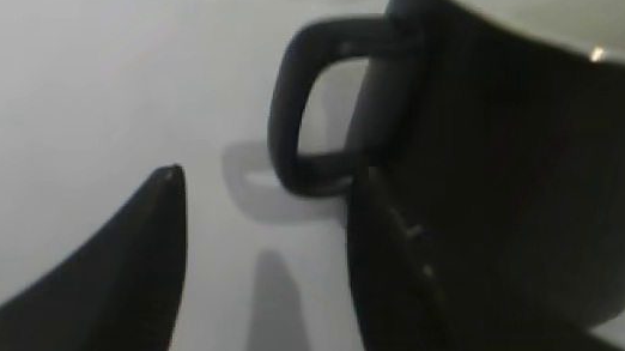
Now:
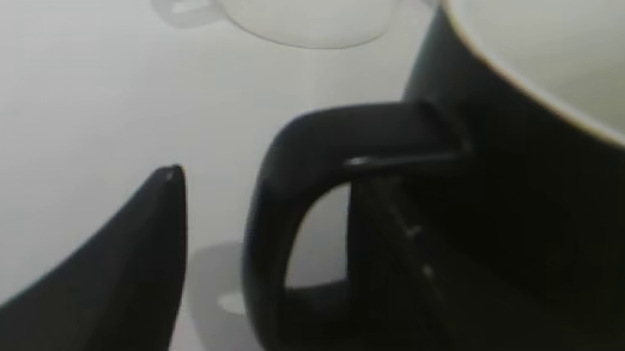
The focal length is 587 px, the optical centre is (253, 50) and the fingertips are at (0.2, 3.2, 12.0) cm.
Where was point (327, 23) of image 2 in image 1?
out of view
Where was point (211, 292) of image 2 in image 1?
[241, 171]
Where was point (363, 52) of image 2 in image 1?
[363, 5]
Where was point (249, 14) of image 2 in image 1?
out of view
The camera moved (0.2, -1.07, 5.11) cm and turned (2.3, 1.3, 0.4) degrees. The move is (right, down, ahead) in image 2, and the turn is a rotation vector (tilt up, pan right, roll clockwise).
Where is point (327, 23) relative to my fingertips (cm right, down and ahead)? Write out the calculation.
Same point in image 1: out of view, so can't triangulate
Depth ≈ 25.0 cm
Right of the camera = (x − centre x) × depth / focal length = (327 − 253) × 25.0 / 587 = 3.2 cm
Down from the camera = (y − centre y) × depth / focal length = (23 − 50) × 25.0 / 587 = -1.1 cm
From the fingertips = (right, down, depth) − fingertips = (3.2, -1.1, 25.0) − (0.2, 3.2, 12.0) = (3.0, -4.3, 13.0) cm
Between the fingers? no
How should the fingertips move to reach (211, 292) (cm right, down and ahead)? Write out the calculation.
Same point in image 1: (241, 171)
Lens distortion: small
With the camera's turn undone = (241, 171) rotated by (-2.3, -1.3, -0.4) degrees = (228, 196)
Disparity in y = 196 − 292 = -96 px
Pixels from centre = 196 − 50 = 146 px
Depth = (focal length × move down − pixels from centre × move ahead) / disparity = (587 × (-1.07) − 146 × 5.11) / (-96) = (-628.09 − 746.06) / (-96) = -1374.15 / (-96) = 14.3 cm
Right of the camera = (x − centre x) × depth / focal length = (211 − 253) × 14.3 / 587 = -1.0 cm
Down from the camera = (y − centre y) × depth / focal length = (292 − 50) × 14.3 / 587 = 5.9 cm
From the fingertips = (right, down, depth) − fingertips = (-1.0, 5.9, 14.3) − (0.2, 3.2, 12.0) = (-1.2, 2.7, 2.3) cm
Between the fingers? no
